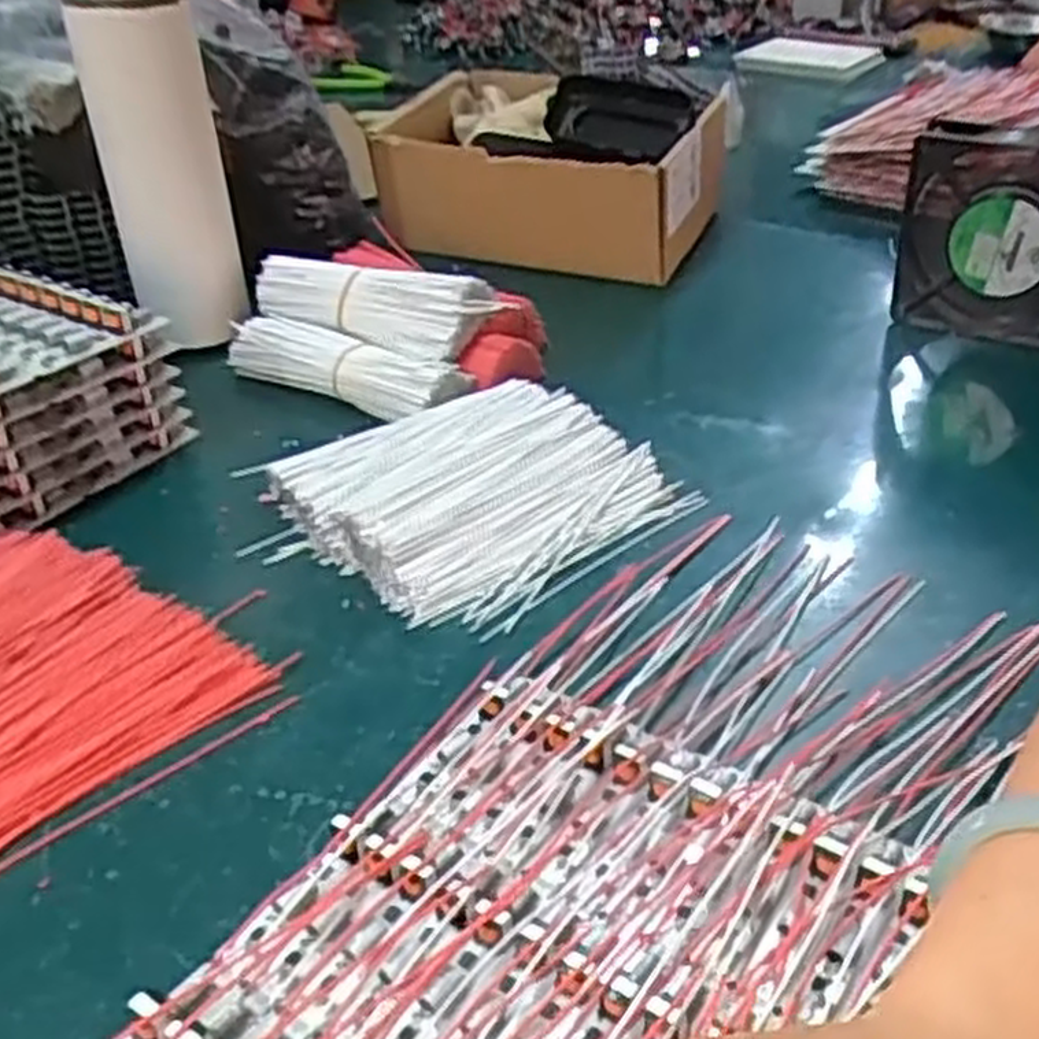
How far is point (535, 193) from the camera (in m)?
0.749
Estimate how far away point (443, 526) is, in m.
0.505
